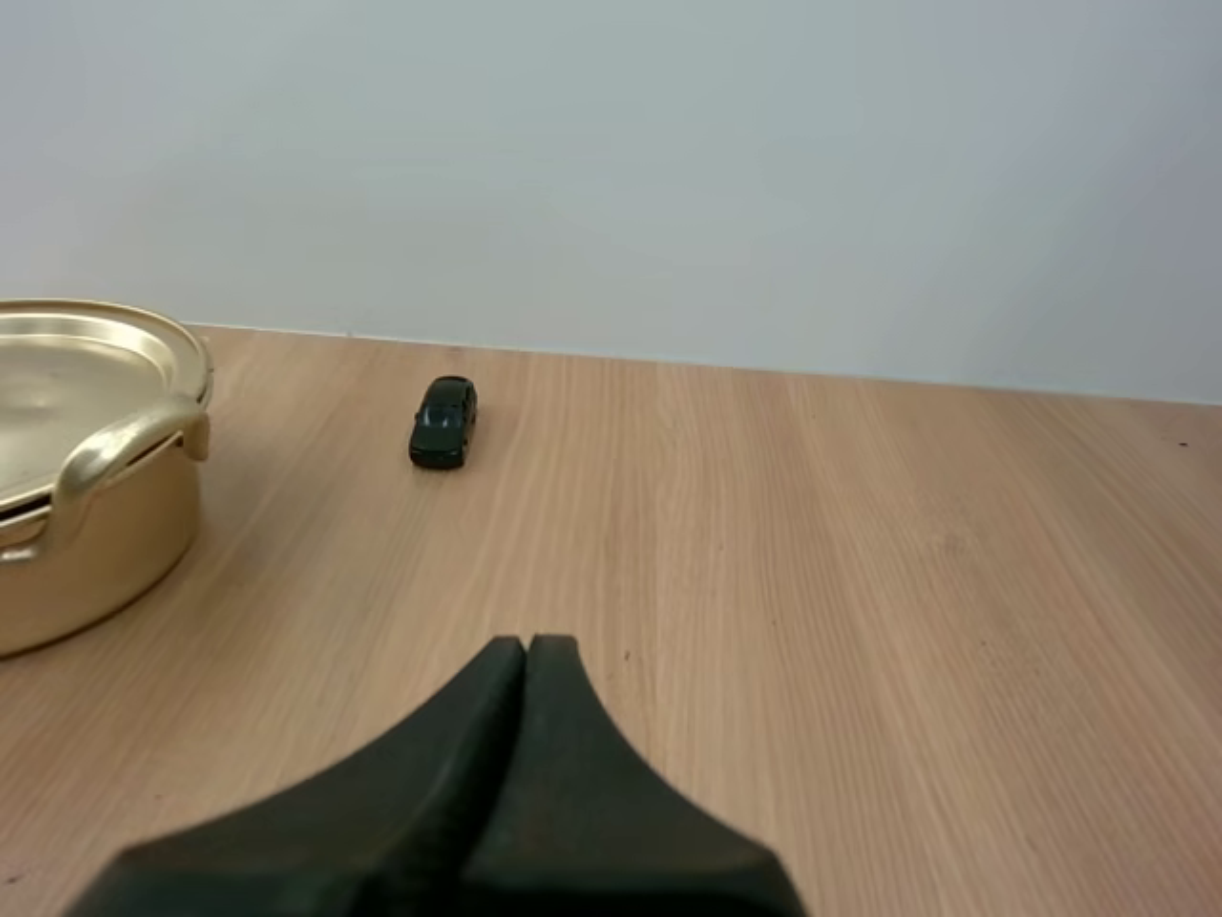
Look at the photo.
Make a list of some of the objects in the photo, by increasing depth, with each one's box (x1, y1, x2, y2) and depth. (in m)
1. gold metal pot: [0, 300, 212, 655]; 0.237 m
2. black toy car: [409, 376, 477, 470]; 0.379 m

